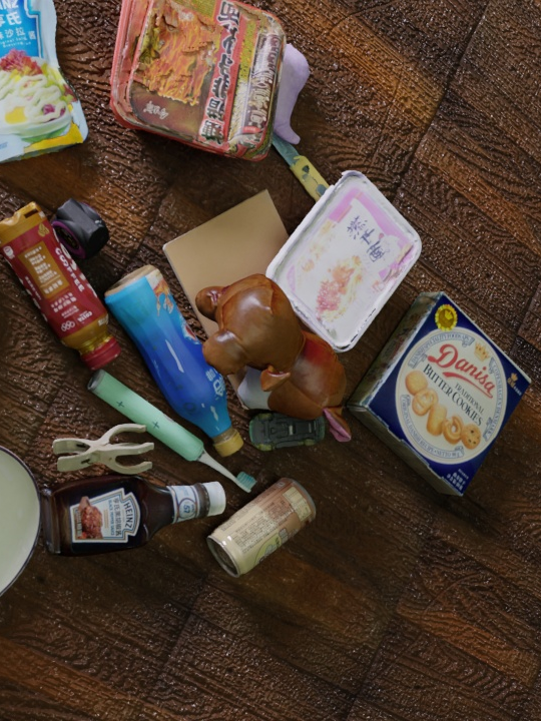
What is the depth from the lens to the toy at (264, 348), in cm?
97.7
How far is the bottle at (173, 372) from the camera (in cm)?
97.2
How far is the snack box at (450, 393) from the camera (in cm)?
111.9
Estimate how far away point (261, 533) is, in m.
0.98
